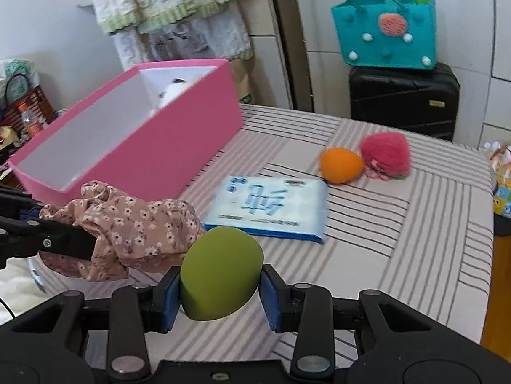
[request] Put a dot at the midpoint of the green ball and the orange sponge: is the green ball to the dot's left or right?
[reply] left
[request] Two claims: the green ball is to the left of the orange sponge, or the green ball is to the right of the orange sponge, from the camera's view. Which direction appears in the false claim: left or right?
[reply] right
[request] If a waterline drawn on the image rose steadily from its bottom edge, which of the green ball or the orange sponge would it reach first?
[reply] the green ball
